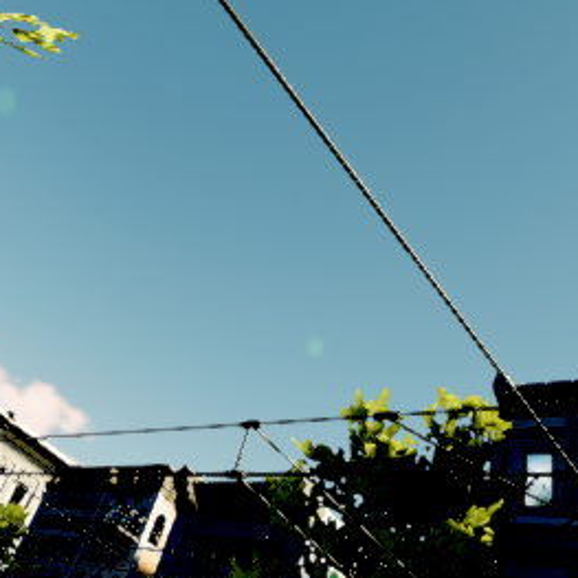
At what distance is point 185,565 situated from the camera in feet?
75.8

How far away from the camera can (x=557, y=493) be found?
18443 millimetres

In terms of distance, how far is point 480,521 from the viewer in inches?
551

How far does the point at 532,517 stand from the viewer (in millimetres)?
18068

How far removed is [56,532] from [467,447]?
19.5 metres

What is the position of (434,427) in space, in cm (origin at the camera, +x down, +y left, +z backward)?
(284, -288, -1570)

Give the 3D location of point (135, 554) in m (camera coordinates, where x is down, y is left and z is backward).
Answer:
(9.19, 5.55, -24.65)

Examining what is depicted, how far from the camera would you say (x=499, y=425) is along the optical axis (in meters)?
15.7

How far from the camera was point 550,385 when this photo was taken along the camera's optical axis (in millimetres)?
19878

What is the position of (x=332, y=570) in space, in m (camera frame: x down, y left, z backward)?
(2.95, -0.38, -7.86)

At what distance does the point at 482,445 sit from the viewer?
598 inches

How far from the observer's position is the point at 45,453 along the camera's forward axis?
110 ft

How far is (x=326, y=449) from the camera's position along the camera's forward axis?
16087mm
